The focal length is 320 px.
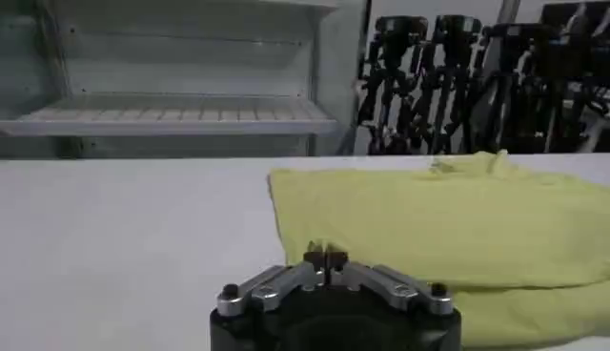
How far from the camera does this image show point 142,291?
24.7cm

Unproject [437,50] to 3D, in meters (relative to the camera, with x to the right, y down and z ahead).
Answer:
(0.531, -0.520, 1.258)

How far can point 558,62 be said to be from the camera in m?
1.333

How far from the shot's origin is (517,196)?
0.447 m

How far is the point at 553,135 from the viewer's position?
1.344 metres

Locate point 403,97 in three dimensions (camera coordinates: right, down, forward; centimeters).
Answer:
(33.1, -27.7, 106.5)

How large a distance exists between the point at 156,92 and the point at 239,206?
101.2 cm

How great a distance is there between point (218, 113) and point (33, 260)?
2.631 feet

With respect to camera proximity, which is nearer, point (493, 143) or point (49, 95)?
point (49, 95)

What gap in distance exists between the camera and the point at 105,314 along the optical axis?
0.226 m

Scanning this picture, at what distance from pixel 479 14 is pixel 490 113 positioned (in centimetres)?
60.6

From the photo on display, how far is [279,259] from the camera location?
293 mm

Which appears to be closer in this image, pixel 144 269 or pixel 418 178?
pixel 144 269

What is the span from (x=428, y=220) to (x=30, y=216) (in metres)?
0.439

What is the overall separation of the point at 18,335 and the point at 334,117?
3.047 feet

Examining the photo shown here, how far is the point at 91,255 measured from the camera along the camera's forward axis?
0.923 feet

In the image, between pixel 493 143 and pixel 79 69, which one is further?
pixel 493 143

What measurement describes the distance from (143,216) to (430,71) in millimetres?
1127

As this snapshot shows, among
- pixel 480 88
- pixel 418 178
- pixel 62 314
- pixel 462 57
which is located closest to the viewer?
pixel 62 314

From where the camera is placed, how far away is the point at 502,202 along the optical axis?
424 millimetres

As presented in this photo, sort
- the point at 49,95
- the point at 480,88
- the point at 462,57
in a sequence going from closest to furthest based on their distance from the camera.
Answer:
the point at 49,95 < the point at 462,57 < the point at 480,88

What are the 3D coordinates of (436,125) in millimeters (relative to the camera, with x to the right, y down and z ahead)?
(522, -217, 1260)

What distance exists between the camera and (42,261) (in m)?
0.270
